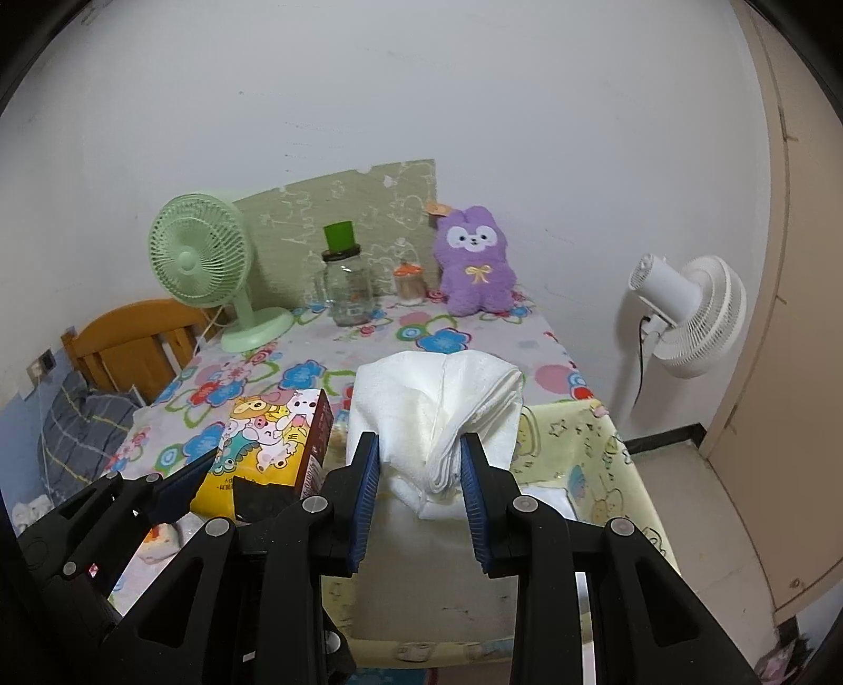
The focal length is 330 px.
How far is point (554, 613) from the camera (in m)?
0.042
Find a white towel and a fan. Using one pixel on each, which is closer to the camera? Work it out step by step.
White towel: at (420, 400), depth ≈ 13.1 cm
Fan: at (200, 248), depth ≈ 41.5 cm
Compare the depths: 13.1 < 41.5
Answer: white towel
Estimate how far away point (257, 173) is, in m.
0.547
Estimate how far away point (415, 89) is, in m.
0.464
